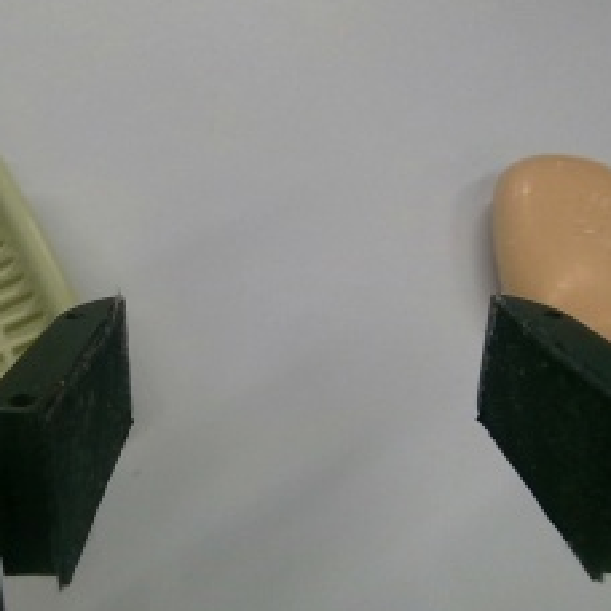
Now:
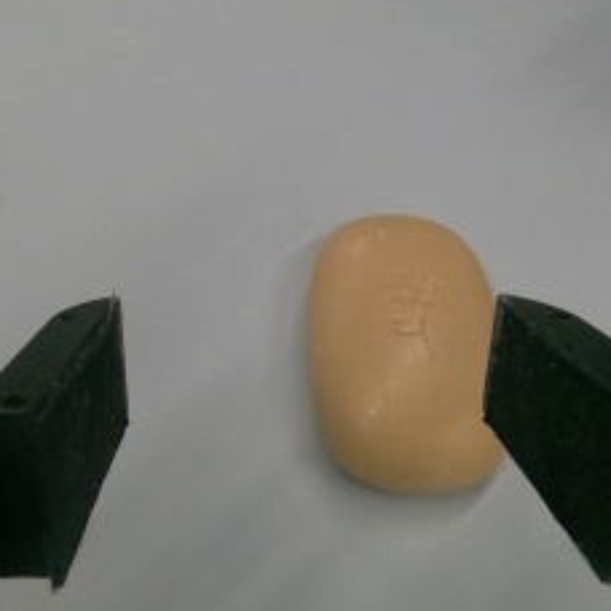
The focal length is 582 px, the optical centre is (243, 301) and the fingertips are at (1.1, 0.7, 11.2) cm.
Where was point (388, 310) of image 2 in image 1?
[572, 218]
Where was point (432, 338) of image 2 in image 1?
[610, 240]
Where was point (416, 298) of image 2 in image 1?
[595, 211]
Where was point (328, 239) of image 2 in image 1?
[508, 168]
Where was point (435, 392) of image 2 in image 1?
out of view
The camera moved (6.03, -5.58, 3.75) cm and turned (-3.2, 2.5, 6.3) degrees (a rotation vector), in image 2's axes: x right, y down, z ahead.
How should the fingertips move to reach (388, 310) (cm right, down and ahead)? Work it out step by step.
Same point in image 1: (572, 218)
Lens distortion: small
Corrected for the turn = (572, 218) rotated by (3.2, -2.5, -6.3) degrees = (530, 153)
Shift in y = 153 - 310 = -157 px
Pixels from centre = 153 - 301 = -148 px
Depth = (focal length * move down - pixels from centre * move ahead) / shift = (582 * (-5.58) - (-148) * 3.75) / (-157) = (-3247.56 - (-555)) / (-157) = -2692.56 / (-157) = 17.2 cm
Right of the camera = (x - centre x) * depth / focal length = (388 - 243) * 17.2 / 582 = 4.3 cm
Down from the camera = (y - centre y) * depth / focal length = (310 - 301) * 17.2 / 582 = 0.3 cm
From the fingertips = (right, down, depth) - fingertips = (4.3, 0.3, 17.2) - (1.1, 0.7, 11.2) = (3.2, -0.4, 6.0) cm
Between the fingers? no
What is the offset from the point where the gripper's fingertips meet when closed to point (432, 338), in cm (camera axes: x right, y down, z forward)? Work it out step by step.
Same point in image 1: (610, 240)
Lens distortion: small
Corrected for the turn = (610, 240) rotated by (3.2, -2.5, -6.3) degrees = (568, 171)
Shift in y = 171 - 338 = -167 px
Pixels from centre = 171 - 301 = -130 px
Depth = (focal length * move down - pixels from centre * move ahead) / shift = (582 * (-5.58) - (-130) * 3.75) / (-167) = (-3247.56 - (-487.5)) / (-167) = -2760.06 / (-167) = 16.5 cm
Right of the camera = (x - centre x) * depth / focal length = (432 - 243) * 16.5 / 582 = 5.4 cm
Down from the camera = (y - centre y) * depth / focal length = (338 - 301) * 16.5 / 582 = 1.0 cm
From the fingertips = (right, down, depth) - fingertips = (5.4, 1.0, 16.5) - (1.1, 0.7, 11.2) = (4.3, 0.3, 5.3) cm
Between the fingers? no
